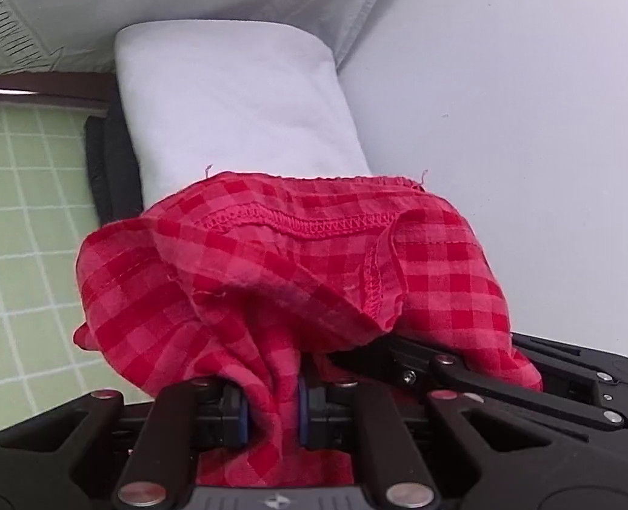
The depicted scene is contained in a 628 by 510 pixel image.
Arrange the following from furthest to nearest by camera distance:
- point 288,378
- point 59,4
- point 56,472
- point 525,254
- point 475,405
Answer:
point 525,254
point 59,4
point 288,378
point 475,405
point 56,472

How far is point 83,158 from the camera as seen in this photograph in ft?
1.266

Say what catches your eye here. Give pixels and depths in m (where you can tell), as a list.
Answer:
- dark garment [113,173]: 0.350 m
- red gingham garment [295,270]

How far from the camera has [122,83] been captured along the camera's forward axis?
35.7cm

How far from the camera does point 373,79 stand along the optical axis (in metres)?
0.493

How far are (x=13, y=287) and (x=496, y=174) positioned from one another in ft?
1.417

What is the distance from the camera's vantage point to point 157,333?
0.124 metres

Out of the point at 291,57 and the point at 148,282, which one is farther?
the point at 291,57

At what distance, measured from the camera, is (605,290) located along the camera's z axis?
36.3cm

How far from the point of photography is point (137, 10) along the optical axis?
0.359 m

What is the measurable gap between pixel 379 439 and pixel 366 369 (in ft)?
0.204

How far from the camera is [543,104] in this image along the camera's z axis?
386 mm

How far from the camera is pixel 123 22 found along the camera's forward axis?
363mm

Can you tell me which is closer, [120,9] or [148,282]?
[148,282]

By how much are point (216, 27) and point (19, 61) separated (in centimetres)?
19.3

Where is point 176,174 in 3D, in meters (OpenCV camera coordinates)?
(-0.096, -0.057, 0.305)

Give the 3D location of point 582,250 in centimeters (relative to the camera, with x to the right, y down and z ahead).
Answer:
(25.5, -0.4, 37.6)

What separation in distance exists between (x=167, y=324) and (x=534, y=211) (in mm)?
382
